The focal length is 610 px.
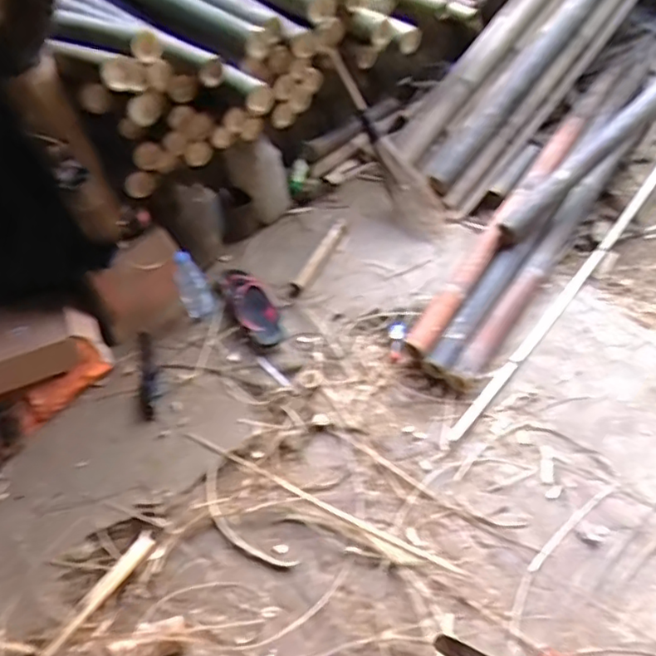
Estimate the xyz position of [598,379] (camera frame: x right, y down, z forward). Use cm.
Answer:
(68.9, 13.2, 155.6)

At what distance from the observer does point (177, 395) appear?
1.619 m

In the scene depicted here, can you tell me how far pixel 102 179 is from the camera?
154.5cm

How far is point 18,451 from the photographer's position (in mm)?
1560

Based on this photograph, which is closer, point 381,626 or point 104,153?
point 381,626

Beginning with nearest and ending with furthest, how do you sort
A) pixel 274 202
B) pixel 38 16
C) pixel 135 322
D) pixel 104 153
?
pixel 38 16
pixel 104 153
pixel 135 322
pixel 274 202

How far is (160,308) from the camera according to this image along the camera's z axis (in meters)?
1.736

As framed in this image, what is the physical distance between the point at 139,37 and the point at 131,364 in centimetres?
82.8

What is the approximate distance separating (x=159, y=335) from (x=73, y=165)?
1.782 ft

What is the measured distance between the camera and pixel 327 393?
160.5 cm

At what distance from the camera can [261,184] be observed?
1856 millimetres

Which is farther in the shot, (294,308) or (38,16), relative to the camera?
(294,308)

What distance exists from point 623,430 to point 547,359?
0.251 meters

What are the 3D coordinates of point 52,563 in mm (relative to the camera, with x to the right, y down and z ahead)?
(-631, 539, 1399)

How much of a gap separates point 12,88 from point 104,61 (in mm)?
236

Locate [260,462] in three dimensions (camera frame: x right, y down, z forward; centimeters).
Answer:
(-17.0, 33.9, 153.4)

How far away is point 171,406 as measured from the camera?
5.249 feet

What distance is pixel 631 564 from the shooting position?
1287 millimetres

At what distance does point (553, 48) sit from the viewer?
74.99 inches

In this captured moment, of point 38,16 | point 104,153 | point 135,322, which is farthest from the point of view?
point 135,322

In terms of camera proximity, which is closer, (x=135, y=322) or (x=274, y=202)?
(x=135, y=322)

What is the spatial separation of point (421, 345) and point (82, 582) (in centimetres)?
101.3

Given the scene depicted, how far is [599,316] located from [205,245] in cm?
114.7
